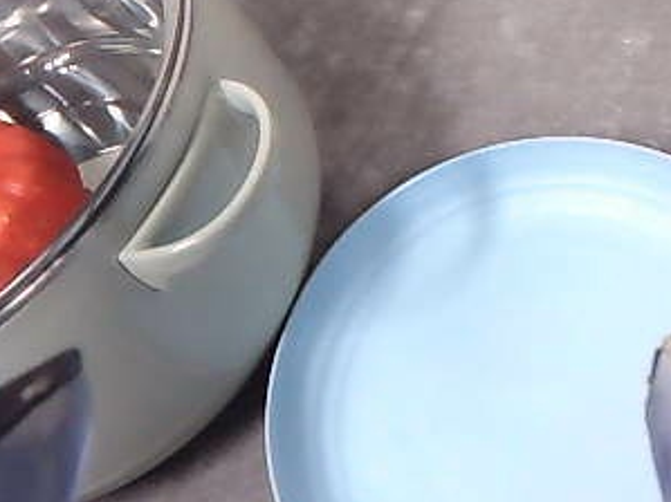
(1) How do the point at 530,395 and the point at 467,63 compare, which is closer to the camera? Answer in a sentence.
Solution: The point at 530,395 is in front.
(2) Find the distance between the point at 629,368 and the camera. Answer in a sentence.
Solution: The camera is 14.3in from the point at 629,368.
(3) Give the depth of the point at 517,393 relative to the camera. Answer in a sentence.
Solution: The point at 517,393 sits about 14.8in away.
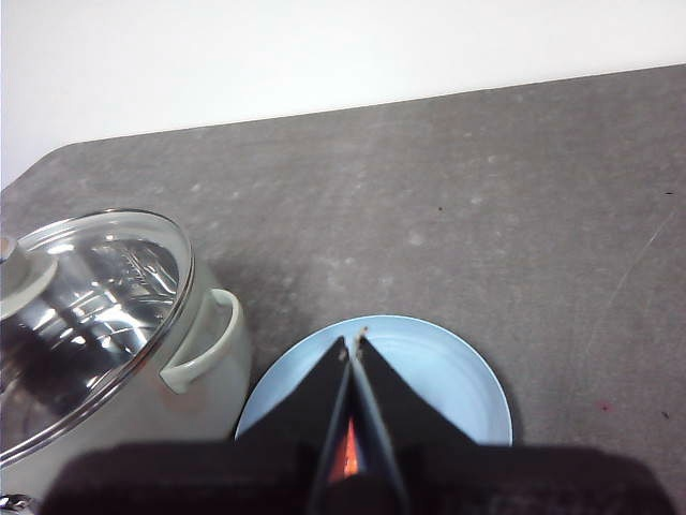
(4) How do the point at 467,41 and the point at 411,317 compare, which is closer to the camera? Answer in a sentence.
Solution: The point at 411,317 is in front.
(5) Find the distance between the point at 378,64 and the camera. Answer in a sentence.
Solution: The camera is 29.5in from the point at 378,64.
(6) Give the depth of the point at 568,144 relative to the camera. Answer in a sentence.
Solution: The point at 568,144 sits about 22.8in away.
